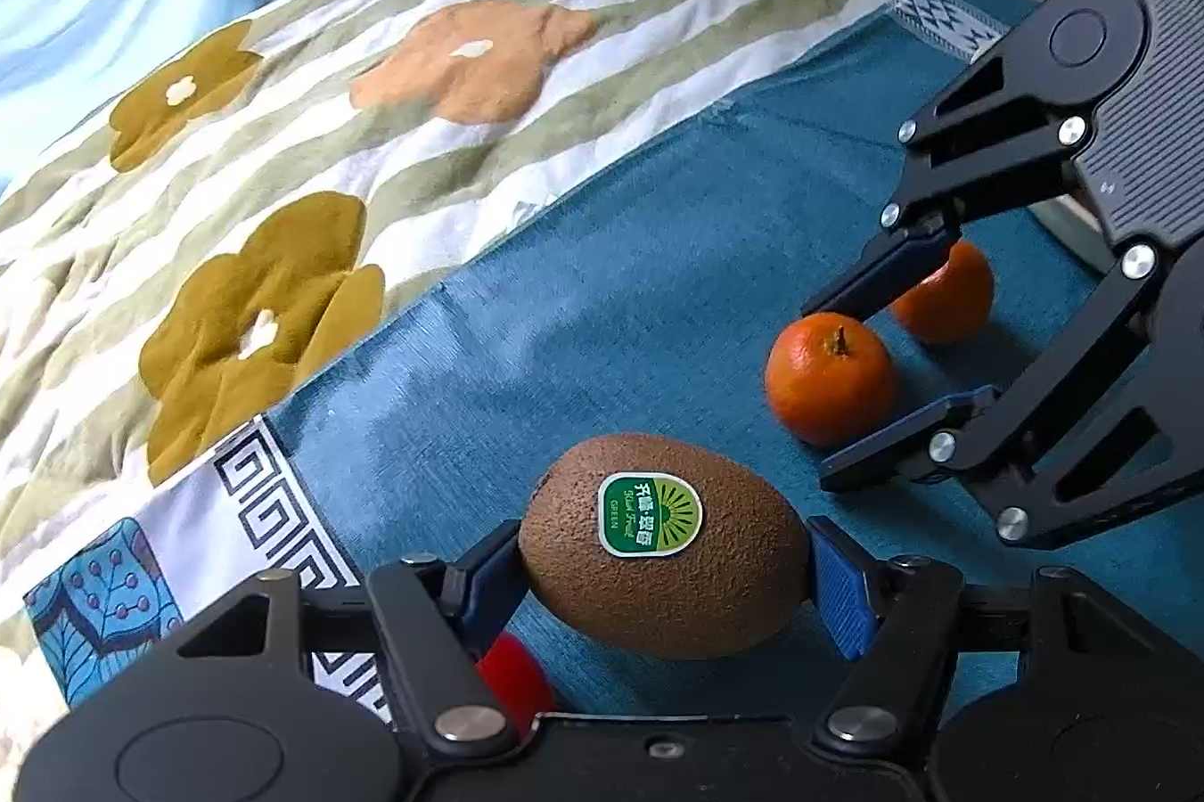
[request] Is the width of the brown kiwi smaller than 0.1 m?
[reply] yes
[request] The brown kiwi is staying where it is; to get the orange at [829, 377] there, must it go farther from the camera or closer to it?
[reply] closer
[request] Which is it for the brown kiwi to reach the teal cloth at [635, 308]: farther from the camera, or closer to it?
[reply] farther
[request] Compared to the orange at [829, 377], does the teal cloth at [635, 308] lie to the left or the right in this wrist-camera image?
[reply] left
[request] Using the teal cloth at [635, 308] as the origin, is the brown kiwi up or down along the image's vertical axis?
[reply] down
